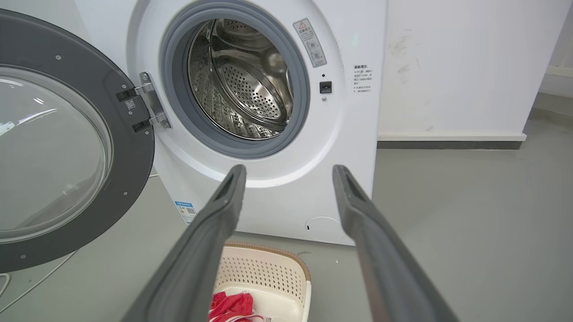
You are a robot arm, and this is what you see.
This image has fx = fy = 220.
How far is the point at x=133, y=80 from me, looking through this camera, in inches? around 20.0in
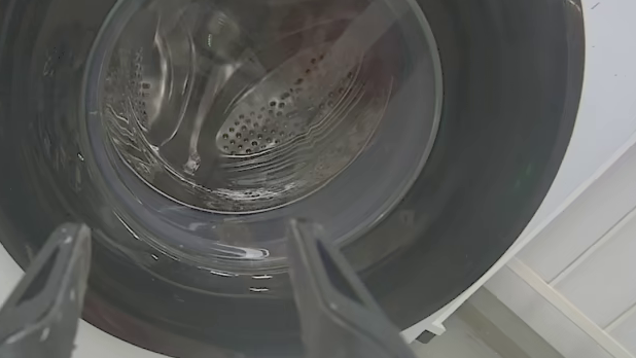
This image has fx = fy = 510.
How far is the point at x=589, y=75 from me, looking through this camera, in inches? around 19.3in
